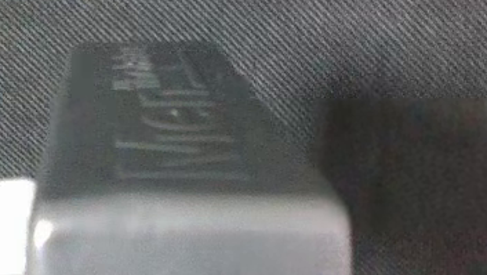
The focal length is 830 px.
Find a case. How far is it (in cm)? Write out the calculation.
Pixel: (173, 272)
Edge pixels: (28, 245), (349, 245)
Size in pixels = 349 - 28 = 321 px
True size ≈ 3.6 cm
Depth = focal length × true size / size in pixels = 830 × 3.6 / 321 = 9.3 cm
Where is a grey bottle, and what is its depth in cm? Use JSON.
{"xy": [186, 205], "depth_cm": 9.4}
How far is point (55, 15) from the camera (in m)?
0.28
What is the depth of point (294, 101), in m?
0.28
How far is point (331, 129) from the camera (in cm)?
28.3
